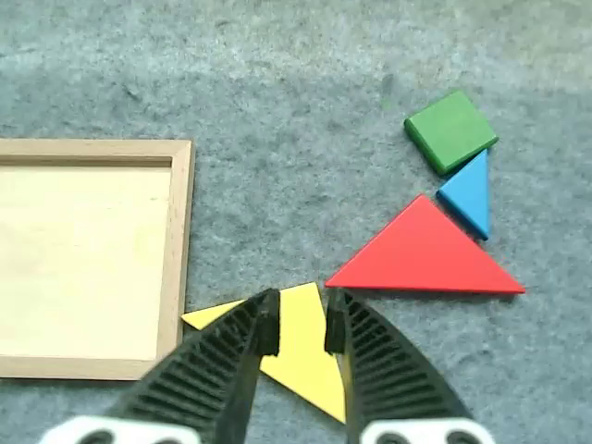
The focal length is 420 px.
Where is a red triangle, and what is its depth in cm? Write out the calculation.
Location: (420, 252)
Endpoints: (424, 289), (428, 199)
Size in the image = sqrt((428 - 424)^2 + (289 - 199)^2) = 90 px
Real size: about 4.5 cm
Distance = focal length * real size / size in the image = 420 * 4.5 / 90 = 21.0 cm
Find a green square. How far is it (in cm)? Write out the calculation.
Location: (450, 131)
Endpoints: (420, 149), (479, 112)
Size in the image = sqrt((479 - 420)^2 + (149 - 112)^2) = 70 px
Real size: about 3.7 cm
Distance = focal length * real size / size in the image = 420 * 3.7 / 70 = 22.2 cm
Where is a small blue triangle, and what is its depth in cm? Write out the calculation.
Location: (465, 193)
Endpoints: (437, 195), (487, 194)
Size in the image = sqrt((487 - 437)^2 + (195 - 194)^2) = 50 px
Real size: about 2.4 cm
Distance = focal length * real size / size in the image = 420 * 2.4 / 50 = 20.2 cm
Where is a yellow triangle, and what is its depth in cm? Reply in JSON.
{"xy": [302, 367], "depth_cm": 19.1}
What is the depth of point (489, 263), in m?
0.198
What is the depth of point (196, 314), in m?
0.198
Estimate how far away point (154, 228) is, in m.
0.216
